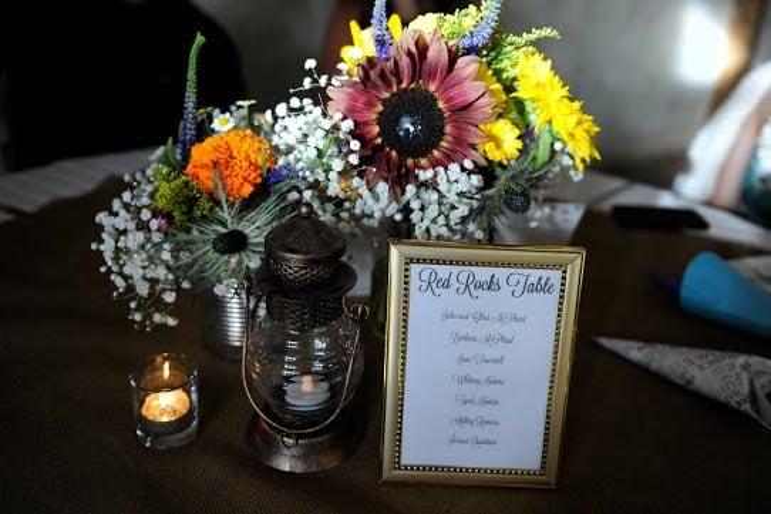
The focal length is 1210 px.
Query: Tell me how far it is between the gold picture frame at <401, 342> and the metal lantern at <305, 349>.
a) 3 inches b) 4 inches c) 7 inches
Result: a)
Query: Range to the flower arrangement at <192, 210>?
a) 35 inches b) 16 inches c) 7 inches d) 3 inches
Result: a)
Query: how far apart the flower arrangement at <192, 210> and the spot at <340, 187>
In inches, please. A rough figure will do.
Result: 4 inches
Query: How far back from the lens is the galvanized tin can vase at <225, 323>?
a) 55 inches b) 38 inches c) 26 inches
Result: b)
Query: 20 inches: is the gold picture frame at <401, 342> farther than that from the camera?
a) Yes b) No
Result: a)
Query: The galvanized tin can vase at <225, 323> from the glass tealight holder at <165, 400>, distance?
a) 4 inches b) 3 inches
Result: a)
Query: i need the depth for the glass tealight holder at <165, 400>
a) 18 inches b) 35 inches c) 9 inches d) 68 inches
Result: b)
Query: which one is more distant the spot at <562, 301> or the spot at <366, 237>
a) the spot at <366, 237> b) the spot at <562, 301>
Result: a)
